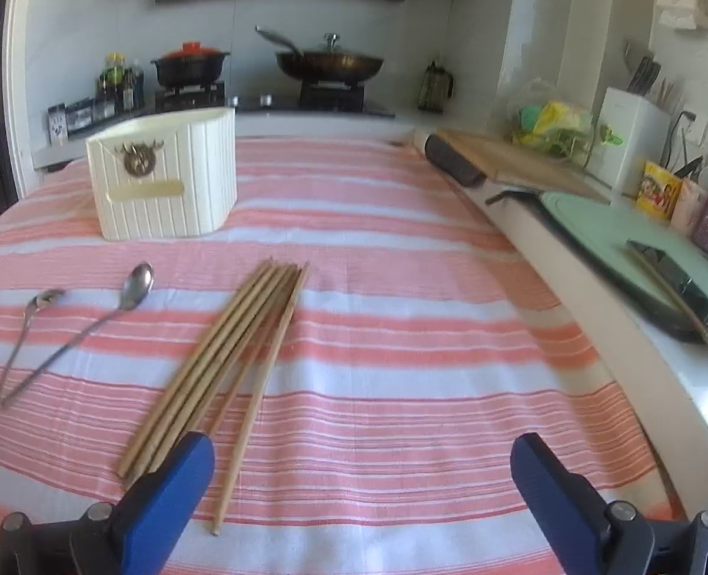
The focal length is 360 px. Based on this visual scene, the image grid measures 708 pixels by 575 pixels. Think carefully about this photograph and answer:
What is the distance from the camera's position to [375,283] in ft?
1.043

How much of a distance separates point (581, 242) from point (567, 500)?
0.940 ft

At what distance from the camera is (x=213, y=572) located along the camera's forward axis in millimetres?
115

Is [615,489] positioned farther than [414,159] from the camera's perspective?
No

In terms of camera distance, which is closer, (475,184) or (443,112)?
(475,184)

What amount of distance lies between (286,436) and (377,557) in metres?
0.083

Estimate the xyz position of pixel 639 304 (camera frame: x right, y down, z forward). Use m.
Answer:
(0.234, 0.007, 0.230)

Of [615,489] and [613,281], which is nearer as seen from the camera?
[615,489]

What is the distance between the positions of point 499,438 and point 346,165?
52.9 centimetres

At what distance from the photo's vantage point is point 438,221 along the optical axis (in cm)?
45.0

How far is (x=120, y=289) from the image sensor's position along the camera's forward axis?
0.924 ft

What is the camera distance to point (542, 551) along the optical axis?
131mm

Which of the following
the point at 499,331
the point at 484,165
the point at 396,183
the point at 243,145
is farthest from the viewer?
the point at 243,145

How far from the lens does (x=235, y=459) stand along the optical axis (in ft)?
0.557

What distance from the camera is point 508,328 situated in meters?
0.282

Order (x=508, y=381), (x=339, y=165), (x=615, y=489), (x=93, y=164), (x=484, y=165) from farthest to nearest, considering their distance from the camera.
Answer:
(x=339, y=165)
(x=484, y=165)
(x=93, y=164)
(x=508, y=381)
(x=615, y=489)

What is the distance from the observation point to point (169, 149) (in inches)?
12.12

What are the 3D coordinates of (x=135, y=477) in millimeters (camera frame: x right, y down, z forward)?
(-118, 97, 146)

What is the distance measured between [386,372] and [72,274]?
331mm

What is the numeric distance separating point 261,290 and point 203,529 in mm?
197

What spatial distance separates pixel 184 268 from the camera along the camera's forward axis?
31.6 cm

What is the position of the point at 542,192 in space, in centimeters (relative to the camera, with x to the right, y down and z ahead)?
(23.6, -12.6, 40.2)

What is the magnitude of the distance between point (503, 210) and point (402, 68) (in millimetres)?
1058
